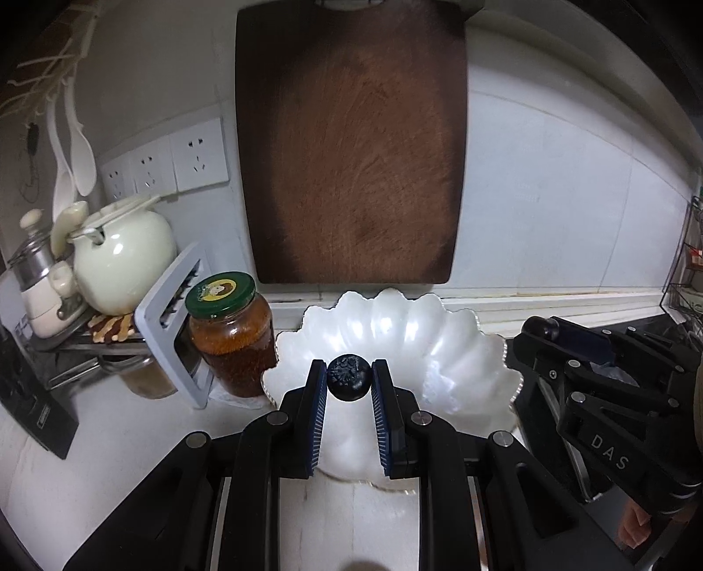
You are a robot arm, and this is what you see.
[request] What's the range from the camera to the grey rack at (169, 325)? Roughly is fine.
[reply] 0.25 meters
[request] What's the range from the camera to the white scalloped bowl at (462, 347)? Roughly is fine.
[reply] 0.34 meters
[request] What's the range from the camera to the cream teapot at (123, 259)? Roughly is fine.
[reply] 0.22 meters
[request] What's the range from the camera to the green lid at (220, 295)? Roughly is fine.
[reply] 0.26 meters
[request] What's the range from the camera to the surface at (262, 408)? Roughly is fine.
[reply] 0.31 meters
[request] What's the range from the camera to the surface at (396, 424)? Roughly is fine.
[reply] 0.08 meters
